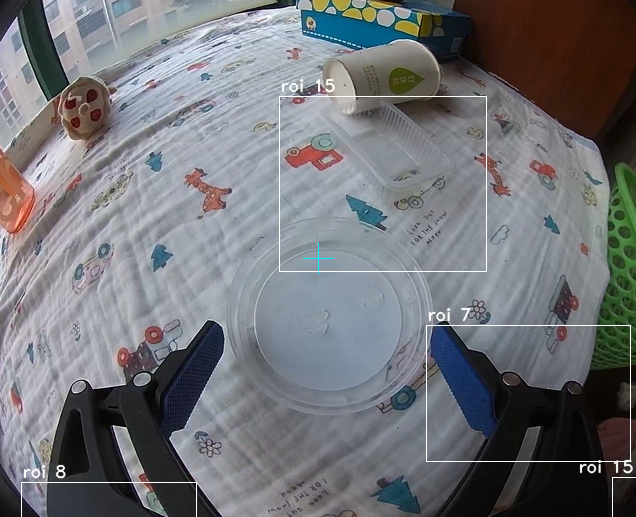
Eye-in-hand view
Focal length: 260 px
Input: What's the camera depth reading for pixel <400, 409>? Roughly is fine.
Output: Depth: 11 centimetres.
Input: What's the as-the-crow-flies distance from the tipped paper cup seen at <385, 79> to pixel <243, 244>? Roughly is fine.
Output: Looks like 16 centimetres.
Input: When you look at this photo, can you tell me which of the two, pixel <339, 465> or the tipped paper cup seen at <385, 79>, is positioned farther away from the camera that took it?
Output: The tipped paper cup seen at <385, 79> is farther.
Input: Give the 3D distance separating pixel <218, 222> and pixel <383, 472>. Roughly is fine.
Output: Around 17 centimetres, point to point.
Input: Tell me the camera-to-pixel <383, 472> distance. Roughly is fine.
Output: That's 9 centimetres.
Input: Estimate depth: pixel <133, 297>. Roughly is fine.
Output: 13 centimetres or so.
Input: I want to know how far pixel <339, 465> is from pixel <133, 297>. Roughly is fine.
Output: My estimate is 15 centimetres.
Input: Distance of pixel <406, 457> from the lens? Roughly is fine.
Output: It's about 9 centimetres away.
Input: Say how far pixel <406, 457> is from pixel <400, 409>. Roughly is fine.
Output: Roughly 3 centimetres.
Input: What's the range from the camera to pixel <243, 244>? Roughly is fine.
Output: Pixel <243, 244> sits about 15 centimetres away.
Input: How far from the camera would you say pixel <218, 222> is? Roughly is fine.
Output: Depth: 15 centimetres.
